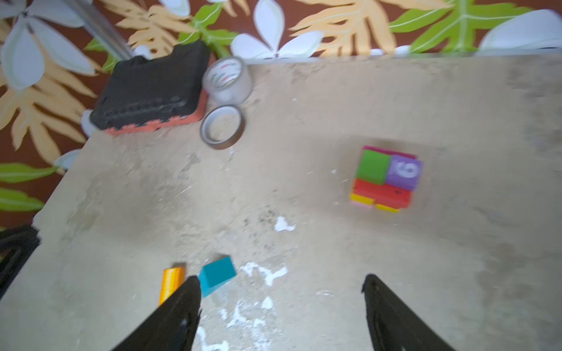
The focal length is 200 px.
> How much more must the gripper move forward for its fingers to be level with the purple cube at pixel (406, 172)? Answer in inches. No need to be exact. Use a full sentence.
The fingertips would come level with the purple cube at pixel (406, 172) after a forward move of 5 in.
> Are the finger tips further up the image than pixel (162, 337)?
Yes.
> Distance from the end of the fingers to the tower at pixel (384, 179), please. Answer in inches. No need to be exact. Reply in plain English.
Straight-line range from the fingertips to the tower at pixel (384, 179): 7 in.
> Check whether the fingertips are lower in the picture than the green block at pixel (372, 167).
Yes.
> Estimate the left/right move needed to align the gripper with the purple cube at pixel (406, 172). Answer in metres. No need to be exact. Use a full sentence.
Relative to the jaws, the side-to-side position of the purple cube at pixel (406, 172) is 0.14 m to the right.
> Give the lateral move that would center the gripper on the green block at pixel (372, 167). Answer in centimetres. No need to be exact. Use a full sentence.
Compared with the fingertips, the green block at pixel (372, 167) sits off to the side by 11 cm to the right.
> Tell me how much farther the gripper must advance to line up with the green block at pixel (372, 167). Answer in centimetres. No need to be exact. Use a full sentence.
Counting only the direction the gripper points, the green block at pixel (372, 167) is ahead of the jaw tips by 14 cm.
